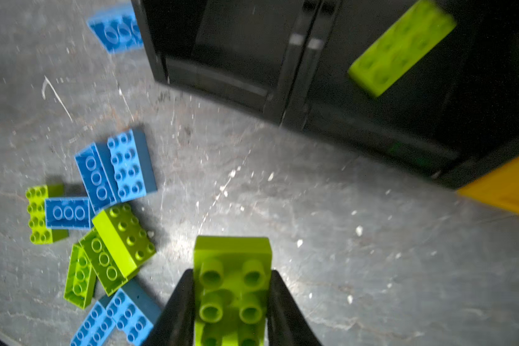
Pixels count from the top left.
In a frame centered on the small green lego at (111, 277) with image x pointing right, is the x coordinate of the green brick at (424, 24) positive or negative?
positive
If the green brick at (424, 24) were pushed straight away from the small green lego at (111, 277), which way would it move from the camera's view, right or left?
right
